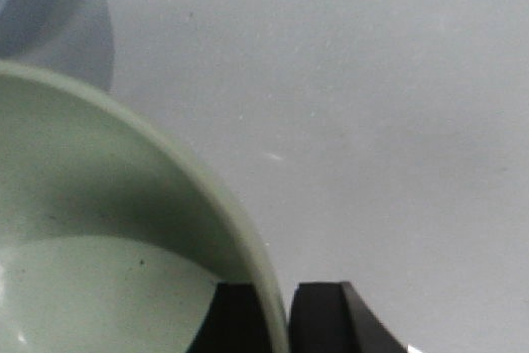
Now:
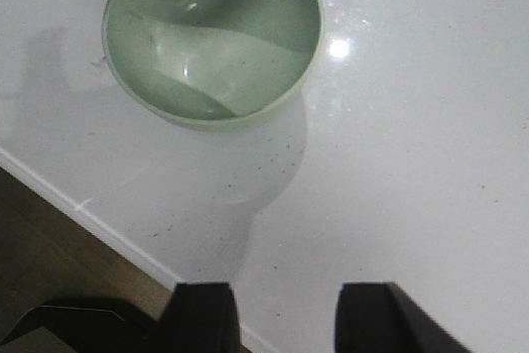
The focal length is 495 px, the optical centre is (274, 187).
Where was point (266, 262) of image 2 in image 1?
out of view
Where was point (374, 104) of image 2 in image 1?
[400, 315]
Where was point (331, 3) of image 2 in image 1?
[304, 135]
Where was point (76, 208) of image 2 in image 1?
out of view
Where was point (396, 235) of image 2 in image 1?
out of view
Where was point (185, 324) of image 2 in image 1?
on the gripper
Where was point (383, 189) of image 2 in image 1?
out of view
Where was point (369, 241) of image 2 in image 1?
out of view
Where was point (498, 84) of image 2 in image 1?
out of view
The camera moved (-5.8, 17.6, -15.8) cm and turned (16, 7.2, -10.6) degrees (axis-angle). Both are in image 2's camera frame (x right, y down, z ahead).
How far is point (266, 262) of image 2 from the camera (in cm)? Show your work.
Match in image 1: out of view, so can't triangulate
Estimated depth ≈ 31.8 cm
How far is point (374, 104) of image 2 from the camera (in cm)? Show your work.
Match in image 1: (400, 315)
Lens distortion: small
With the camera's turn undone = (400, 315) rotated by (-16, -7.2, 10.6) degrees = (305, 492)
Disparity in y = 492 - 104 = 388 px
Pixels from centre = 492 - 187 = 305 px
Depth = (focal length · move down - pixels from centre · move ahead) / disparity = (495 · 17.6 - 305 · (-15.8)) / 388 = (8712 - (-4819)) / 388 = 13531 / 388 = 34.9 cm
